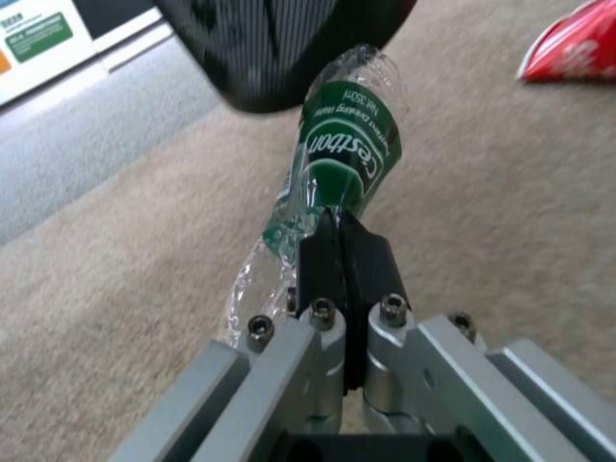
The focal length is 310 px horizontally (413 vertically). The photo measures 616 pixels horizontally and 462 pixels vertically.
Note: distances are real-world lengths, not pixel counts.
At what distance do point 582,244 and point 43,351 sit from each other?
42.3 centimetres

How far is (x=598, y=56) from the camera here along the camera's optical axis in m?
0.238

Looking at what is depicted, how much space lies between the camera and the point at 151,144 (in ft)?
2.167

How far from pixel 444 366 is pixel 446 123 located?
268 millimetres

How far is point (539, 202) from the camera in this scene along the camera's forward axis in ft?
0.661

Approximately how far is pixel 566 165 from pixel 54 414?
391 mm

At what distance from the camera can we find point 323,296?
0.100 meters

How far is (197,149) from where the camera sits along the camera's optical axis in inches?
19.79

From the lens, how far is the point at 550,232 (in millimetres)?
185

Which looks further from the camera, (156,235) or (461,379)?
(156,235)

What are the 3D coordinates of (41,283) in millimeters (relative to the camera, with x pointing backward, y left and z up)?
(-385, 328, -50)

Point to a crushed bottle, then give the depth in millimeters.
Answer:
(346, 160), 144 millimeters

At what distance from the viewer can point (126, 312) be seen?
0.284 m

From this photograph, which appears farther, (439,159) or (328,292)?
(439,159)

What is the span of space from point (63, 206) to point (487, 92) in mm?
702

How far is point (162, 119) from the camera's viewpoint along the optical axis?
762mm

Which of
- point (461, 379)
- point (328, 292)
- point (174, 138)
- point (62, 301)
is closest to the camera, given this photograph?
point (461, 379)

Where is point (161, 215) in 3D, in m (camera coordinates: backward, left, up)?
(-0.389, 0.182, 0.013)
